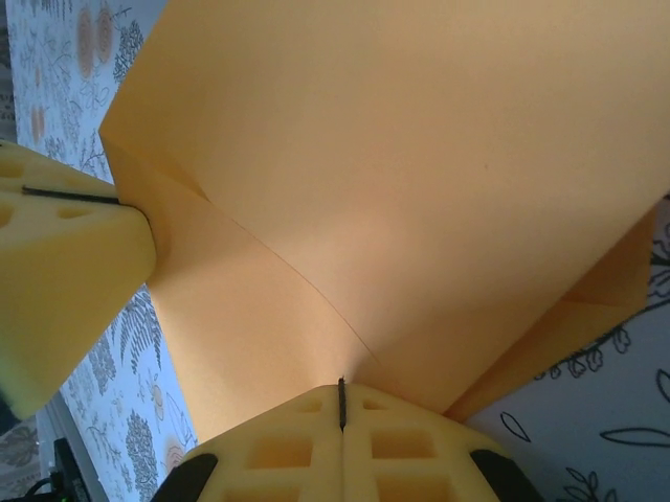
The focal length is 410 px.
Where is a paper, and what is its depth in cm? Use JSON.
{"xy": [436, 161], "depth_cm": 7.1}
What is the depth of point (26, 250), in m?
0.064
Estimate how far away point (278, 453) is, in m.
0.071
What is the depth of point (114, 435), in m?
0.276
